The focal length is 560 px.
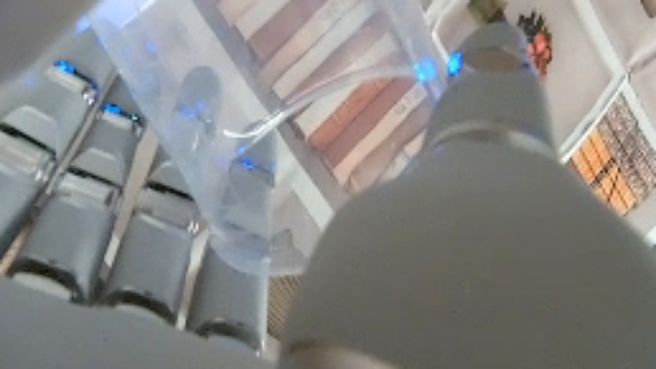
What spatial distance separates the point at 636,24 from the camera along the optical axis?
2.192 feet

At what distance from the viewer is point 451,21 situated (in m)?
0.537

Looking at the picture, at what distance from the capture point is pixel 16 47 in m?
0.070

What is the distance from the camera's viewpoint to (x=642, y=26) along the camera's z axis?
0.672 meters

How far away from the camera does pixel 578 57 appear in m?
0.626

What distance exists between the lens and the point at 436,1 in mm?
527

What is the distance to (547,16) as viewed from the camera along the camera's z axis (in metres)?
0.600

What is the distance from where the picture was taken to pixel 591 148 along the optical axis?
644 millimetres

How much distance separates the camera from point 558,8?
608 millimetres
